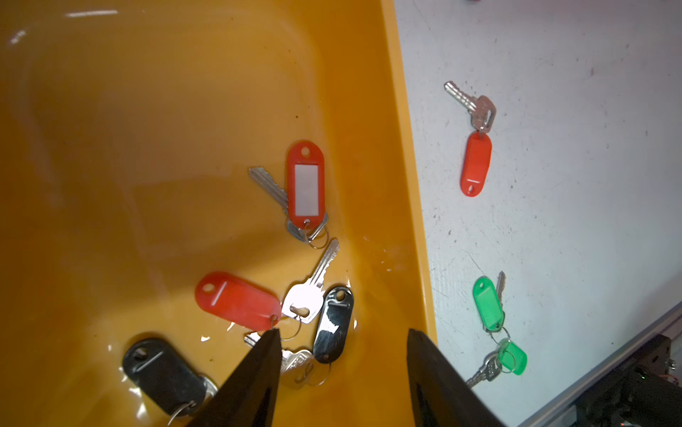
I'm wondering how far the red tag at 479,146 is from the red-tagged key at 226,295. Roughly 0.207 meters.
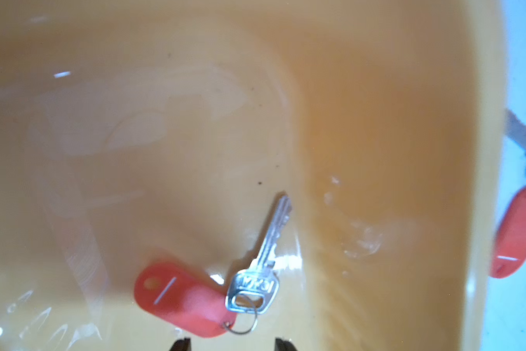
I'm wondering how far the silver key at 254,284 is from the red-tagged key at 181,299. Roughly 0.033 meters.
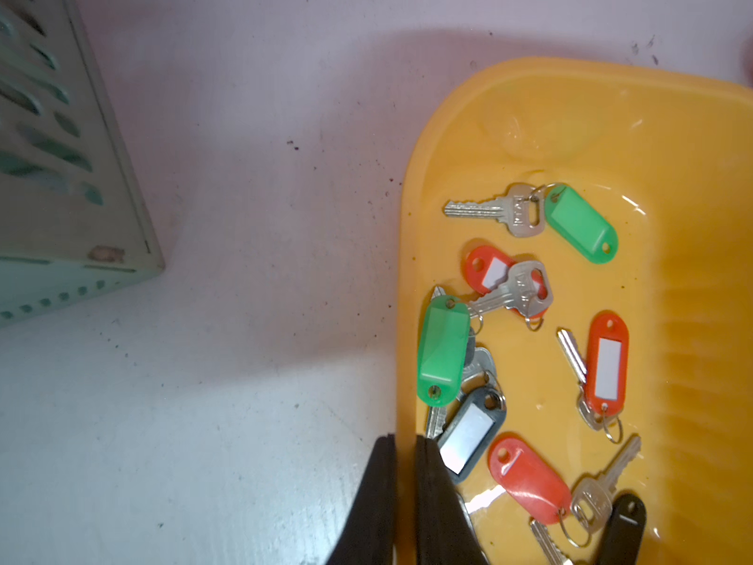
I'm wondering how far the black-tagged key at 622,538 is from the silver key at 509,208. Roughly 0.168 meters.
